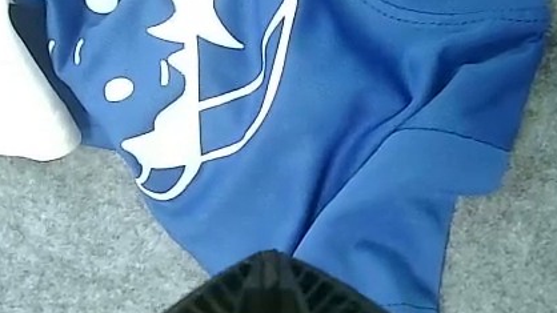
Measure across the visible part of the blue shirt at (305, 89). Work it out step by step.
Physical size ≈ 17.9 cm
Opposite edges: (53, 83), (526, 96)
Apparent size = √((526 - 53)² + (96 - 83)²) = 473 px
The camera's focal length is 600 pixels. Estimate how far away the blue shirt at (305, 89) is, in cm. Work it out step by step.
Distance from the camera = focal length · physical size / apparent size = 600 · 17.9 / 473 = 22.7 cm
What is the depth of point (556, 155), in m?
0.232
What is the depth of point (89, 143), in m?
0.256
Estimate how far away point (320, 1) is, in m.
0.220
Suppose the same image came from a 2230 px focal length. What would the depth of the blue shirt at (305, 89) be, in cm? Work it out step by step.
Distance from the camera = focal length · physical size / apparent size = 2230 · 17.9 / 473 = 84.4 cm
